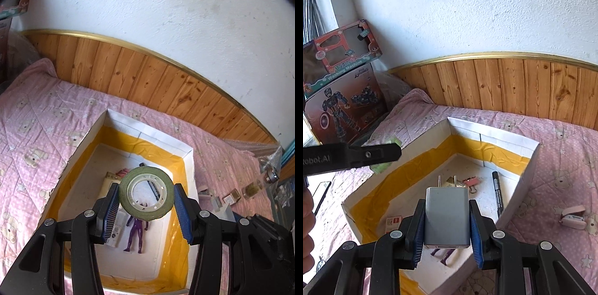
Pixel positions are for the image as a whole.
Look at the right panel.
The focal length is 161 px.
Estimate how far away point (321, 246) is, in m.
0.305
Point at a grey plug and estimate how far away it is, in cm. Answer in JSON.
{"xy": [447, 216], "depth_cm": 10.1}
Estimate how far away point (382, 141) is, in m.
0.620
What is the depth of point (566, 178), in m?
0.300
